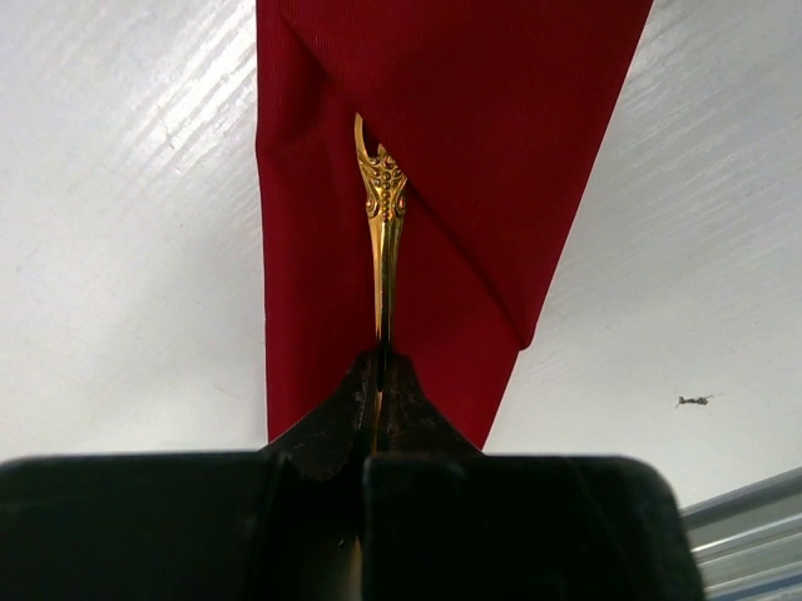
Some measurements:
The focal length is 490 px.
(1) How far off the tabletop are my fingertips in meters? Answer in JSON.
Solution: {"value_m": 0.021}
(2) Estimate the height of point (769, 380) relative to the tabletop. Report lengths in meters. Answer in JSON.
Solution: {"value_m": 0.000}
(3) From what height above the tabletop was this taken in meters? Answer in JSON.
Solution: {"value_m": 0.133}
